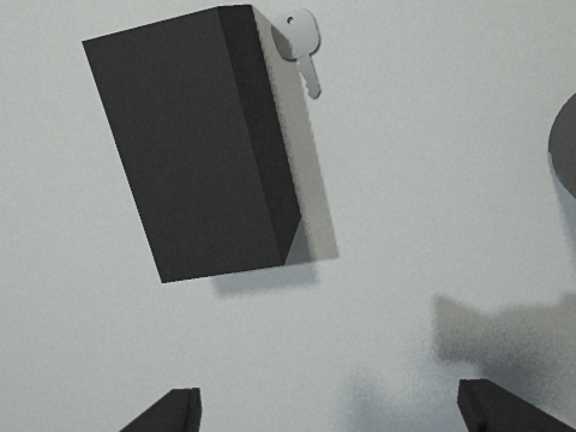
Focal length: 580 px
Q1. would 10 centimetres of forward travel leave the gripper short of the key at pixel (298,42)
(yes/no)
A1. yes

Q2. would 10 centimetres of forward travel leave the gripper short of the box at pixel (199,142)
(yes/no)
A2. yes

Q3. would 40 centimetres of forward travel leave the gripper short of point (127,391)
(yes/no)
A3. no

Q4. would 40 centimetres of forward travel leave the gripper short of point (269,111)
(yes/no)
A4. no

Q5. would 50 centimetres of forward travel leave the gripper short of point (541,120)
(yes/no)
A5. no

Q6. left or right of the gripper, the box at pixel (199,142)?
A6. The box at pixel (199,142) lies to the gripper's left.

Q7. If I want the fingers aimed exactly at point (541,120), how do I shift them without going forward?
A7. Lining the jaws up with point (541,120) requires a translation of 13.4 centimetres right and 1.4 centimetres up.

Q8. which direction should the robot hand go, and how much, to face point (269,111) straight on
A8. Centering the claw on point (269,111) means moving it 1.6 centimetres left and 1.9 centimetres up.

